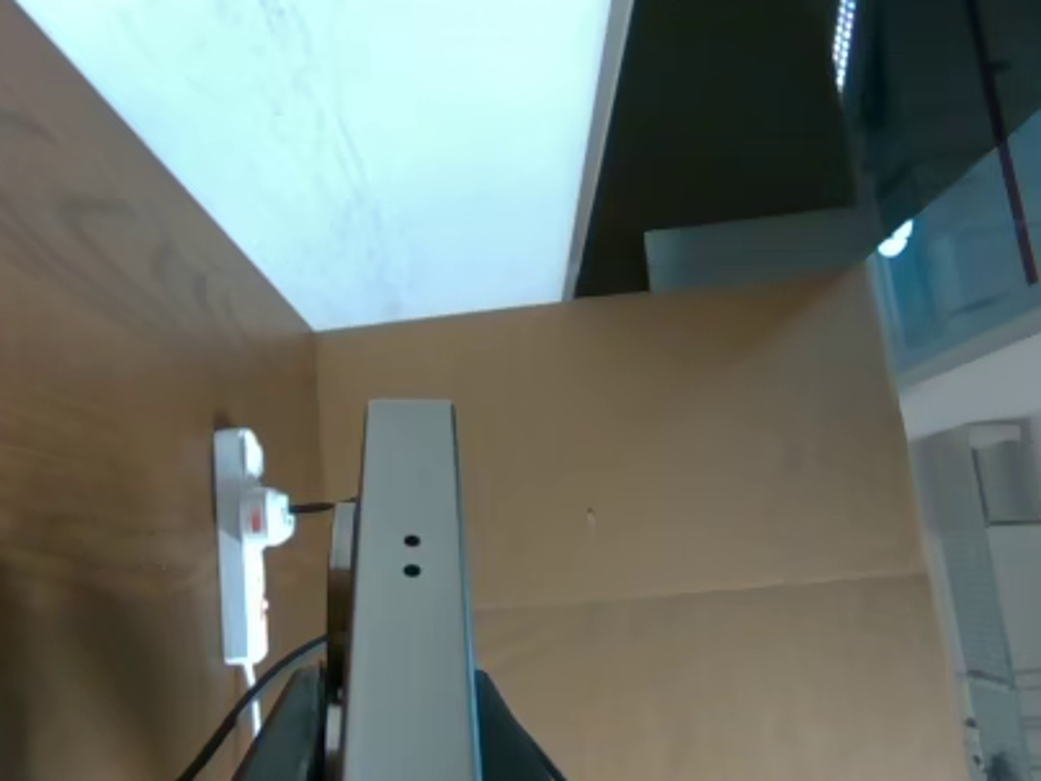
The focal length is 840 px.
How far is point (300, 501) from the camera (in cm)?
107.0
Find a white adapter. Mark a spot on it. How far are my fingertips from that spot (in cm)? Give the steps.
Where the fingertips would meet: pixel (410, 712), depth: about 9.5 cm
White adapter: pixel (253, 509), depth: about 73.4 cm
Forward = object depth - fingertip depth = 73.4 - 9.5 = 63.9 cm
Right of the fingertips: about -14.4 cm
Down from the fingertips: about 4.8 cm
Straight-line distance = sqrt(forward^2 + right^2 + down^2) = sqrt(63.9^2 + (-14.4)^2 + 4.8^2) = 65.7 cm
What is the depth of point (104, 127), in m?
0.60
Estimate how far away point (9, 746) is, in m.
0.42
